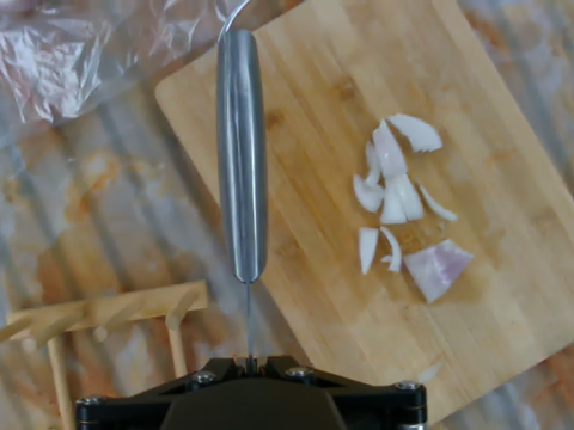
The depth at point (316,111) is 0.42 meters.
Relative to the camera, point (344,360) sits at a depth of 0.42 meters.
Straight-line distance, point (168,271) to point (316,111): 0.17 meters.
Point (113,74) lies at roughly 0.42 meters from the camera.
In camera coordinates, point (89,256) has a depth of 0.43 meters.
A straight line from point (113,74) to point (344,360) would be 0.29 meters long.
